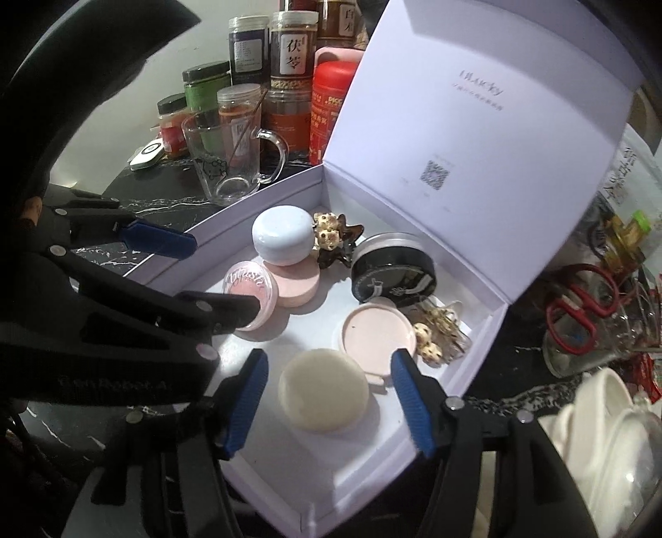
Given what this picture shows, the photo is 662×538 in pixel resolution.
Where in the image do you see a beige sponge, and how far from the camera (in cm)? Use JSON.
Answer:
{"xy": [322, 391], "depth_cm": 12.4}

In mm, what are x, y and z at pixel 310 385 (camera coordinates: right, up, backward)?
(-13, -58, -124)

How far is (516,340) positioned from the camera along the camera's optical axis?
19.5 centimetres

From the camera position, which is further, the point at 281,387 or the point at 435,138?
the point at 435,138

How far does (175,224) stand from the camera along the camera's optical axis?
0.793 ft

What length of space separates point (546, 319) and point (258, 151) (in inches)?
12.47

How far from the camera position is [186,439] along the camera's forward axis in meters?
0.05

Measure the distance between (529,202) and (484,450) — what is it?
0.14 m

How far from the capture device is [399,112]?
159mm

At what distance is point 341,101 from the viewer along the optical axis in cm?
21.0

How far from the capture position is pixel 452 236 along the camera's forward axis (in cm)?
17.1

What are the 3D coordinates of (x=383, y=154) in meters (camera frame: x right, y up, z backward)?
(0.040, 0.100, -0.185)

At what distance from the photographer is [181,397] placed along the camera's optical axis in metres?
0.07

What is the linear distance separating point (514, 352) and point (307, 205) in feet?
0.83

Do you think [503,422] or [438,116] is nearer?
[503,422]

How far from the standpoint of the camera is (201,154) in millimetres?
199

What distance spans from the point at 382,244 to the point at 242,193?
176 millimetres

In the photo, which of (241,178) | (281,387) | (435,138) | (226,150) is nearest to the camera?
(281,387)
